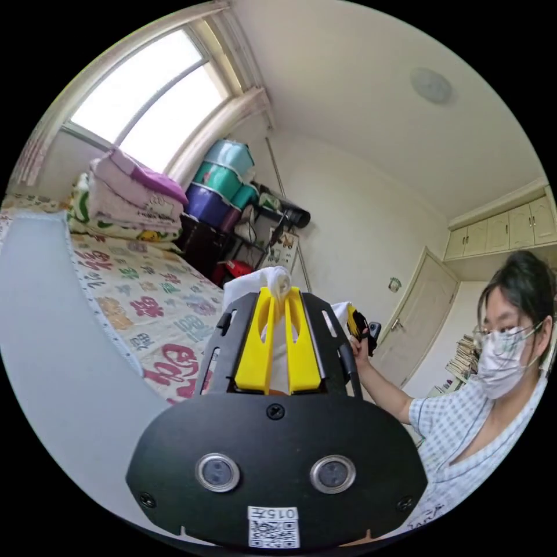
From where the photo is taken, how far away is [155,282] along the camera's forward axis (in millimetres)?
838

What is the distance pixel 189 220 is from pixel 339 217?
2.321 m

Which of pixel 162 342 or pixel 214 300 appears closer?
pixel 162 342

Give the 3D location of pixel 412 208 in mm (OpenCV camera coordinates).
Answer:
(2550, -1466, 2319)

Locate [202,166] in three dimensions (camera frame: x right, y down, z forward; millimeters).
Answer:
(-1096, -1658, 1782)

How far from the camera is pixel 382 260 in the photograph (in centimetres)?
245.5

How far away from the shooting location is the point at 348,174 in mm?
2521

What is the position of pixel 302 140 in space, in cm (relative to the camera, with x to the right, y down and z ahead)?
(48.1, -305.9, 266.1)

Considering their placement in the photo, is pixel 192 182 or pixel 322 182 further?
pixel 322 182

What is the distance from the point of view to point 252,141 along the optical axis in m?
2.464

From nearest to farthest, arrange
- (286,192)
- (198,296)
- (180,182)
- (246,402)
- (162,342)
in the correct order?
(246,402), (162,342), (198,296), (180,182), (286,192)

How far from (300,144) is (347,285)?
3049 mm

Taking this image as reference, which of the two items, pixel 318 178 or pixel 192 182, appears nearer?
pixel 192 182

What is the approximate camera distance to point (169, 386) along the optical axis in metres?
0.384

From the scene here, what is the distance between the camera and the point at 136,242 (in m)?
1.023

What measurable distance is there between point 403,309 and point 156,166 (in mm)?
4472

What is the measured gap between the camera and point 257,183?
2.592m

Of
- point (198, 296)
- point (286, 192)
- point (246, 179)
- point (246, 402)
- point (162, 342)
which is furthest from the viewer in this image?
point (286, 192)

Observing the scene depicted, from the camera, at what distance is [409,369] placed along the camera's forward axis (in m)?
2.379

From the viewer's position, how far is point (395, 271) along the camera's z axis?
241.9 centimetres

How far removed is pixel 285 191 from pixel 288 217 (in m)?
0.748

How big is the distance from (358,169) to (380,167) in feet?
1.652

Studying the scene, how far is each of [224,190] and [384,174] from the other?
300.8cm
